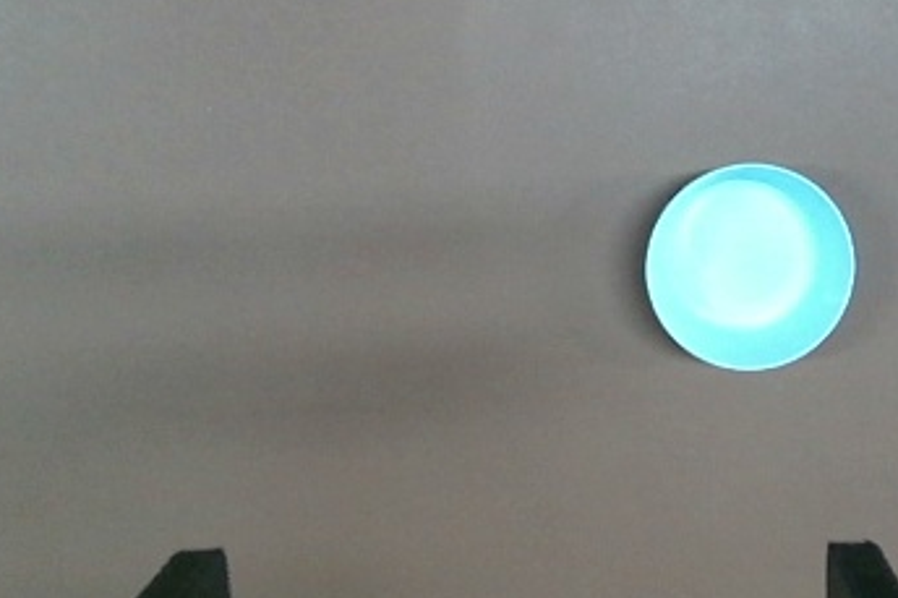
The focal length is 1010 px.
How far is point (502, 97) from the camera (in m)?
0.610
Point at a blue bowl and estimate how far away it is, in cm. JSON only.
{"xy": [750, 267], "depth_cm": 61.2}
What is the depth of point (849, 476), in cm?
63.3
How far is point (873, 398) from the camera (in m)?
0.629
